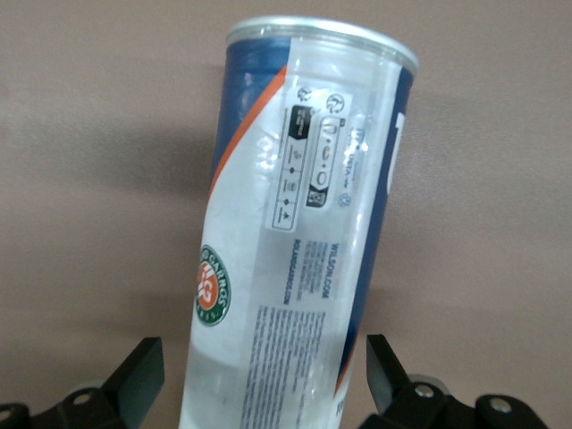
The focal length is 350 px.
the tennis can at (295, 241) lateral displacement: Right: 0.5 inches
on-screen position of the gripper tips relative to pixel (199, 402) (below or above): Above
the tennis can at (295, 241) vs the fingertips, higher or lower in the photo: Higher
